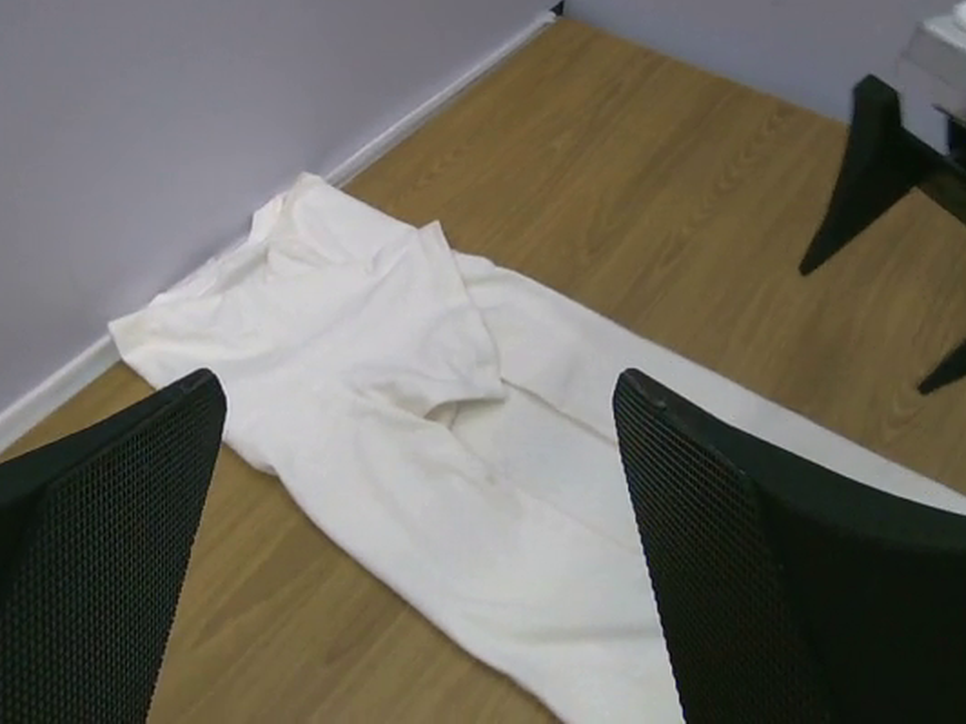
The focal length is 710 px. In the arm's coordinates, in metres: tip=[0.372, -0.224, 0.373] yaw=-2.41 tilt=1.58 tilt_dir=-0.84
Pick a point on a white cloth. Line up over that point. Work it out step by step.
White cloth: pixel (422, 392)
Going straight down, the gripper lands at: (479, 712)
Error right in the image ≈ -0.035 m
Error up in the image ≈ 0.214 m
Image right, in the arm's axes = (cos(yaw), sin(yaw)) = (cos(-2.41), sin(-2.41)) = (-0.744, -0.668)
Image up, in the arm's axes = (-sin(yaw), cos(yaw)) = (0.668, -0.744)
Move = error right * image right + error up * image up = -0.035 * (-0.744, -0.668) + 0.214 * (0.668, -0.744) = (0.169, -0.136) m
Target = tip + move = (0.372, -0.224) + (0.169, -0.136) = (0.541, -0.360) m
Length of the move = sqrt(0.169^2 + (-0.136)^2) = 0.217 m
Lined up already (within 0.02 m)? 0.217 >= 0.02, so no
